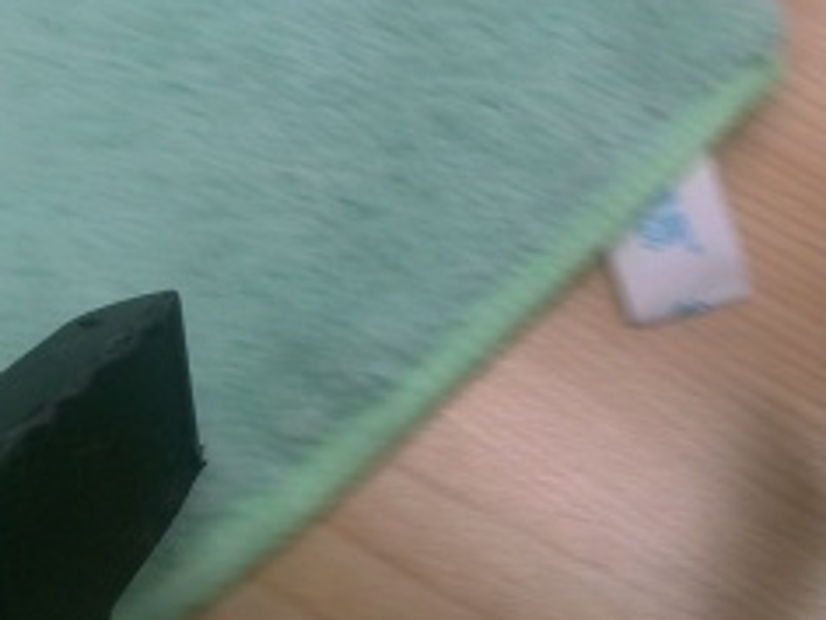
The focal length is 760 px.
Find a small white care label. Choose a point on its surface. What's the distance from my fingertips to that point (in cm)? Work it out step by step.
Where the fingertips would meet: pixel (541, 334), depth ≈ 11.2 cm
Small white care label: pixel (680, 274), depth ≈ 12.4 cm
Ahead = object depth − fingertip depth = 12.4 − 11.2 = 1.2 cm
Right of the fingertips ≈ 2.4 cm
Down from the fingertips ≈ -0.9 cm
Straight-line distance = √(ahead² + right² + down²) = √(1.2² + 2.4² + (-0.9)²) = 2.8 cm
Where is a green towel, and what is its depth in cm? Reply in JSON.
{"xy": [309, 89], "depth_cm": 13.0}
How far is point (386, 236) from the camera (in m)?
0.121
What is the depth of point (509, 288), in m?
0.120
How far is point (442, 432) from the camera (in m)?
0.111
